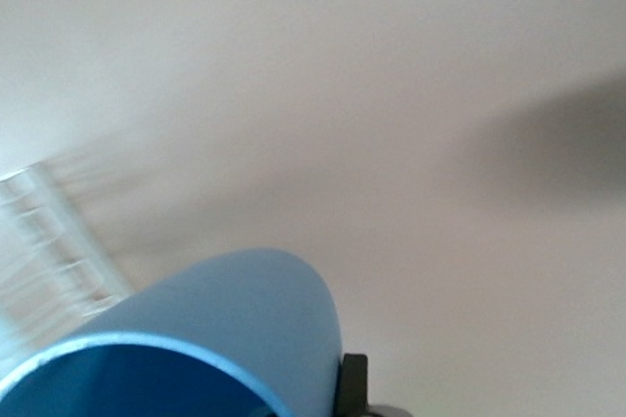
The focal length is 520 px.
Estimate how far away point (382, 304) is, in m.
0.499
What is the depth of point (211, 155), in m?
0.499
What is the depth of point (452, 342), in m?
0.483
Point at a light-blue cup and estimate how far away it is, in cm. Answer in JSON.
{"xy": [233, 338], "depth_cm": 10.6}
